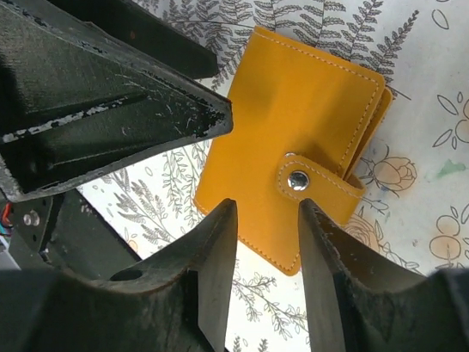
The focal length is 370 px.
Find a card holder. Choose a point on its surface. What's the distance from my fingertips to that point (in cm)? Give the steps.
Where the fingertips would meet: pixel (266, 207), depth ≈ 14.9 cm
Card holder: pixel (309, 99), depth ≈ 16.7 cm
Ahead = object depth - fingertip depth = 16.7 - 14.9 = 1.8 cm
Right of the fingertips ≈ 1.9 cm
Down from the fingertips ≈ -4.6 cm
Straight-line distance = sqrt(ahead^2 + right^2 + down^2) = sqrt(1.8^2 + 1.9^2 + (-4.6)^2) = 5.3 cm
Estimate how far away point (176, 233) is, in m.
0.246
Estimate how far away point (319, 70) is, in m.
0.164
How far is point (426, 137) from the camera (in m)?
0.162
